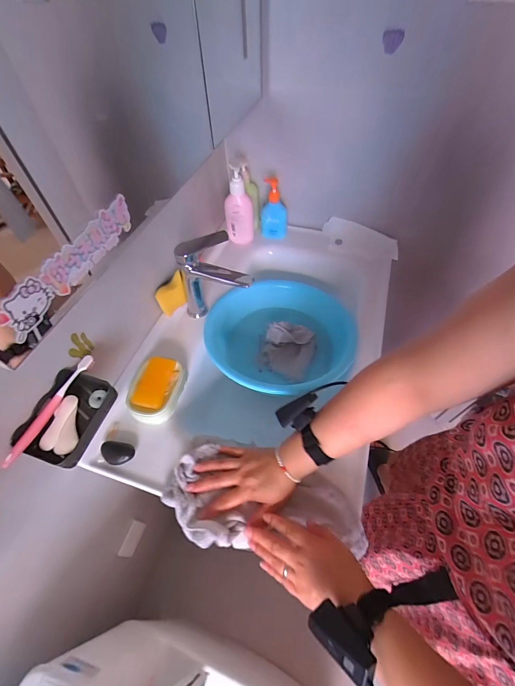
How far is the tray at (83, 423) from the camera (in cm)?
46.8
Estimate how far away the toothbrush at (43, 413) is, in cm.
46.4
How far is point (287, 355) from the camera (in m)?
0.769
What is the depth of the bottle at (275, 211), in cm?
91.8
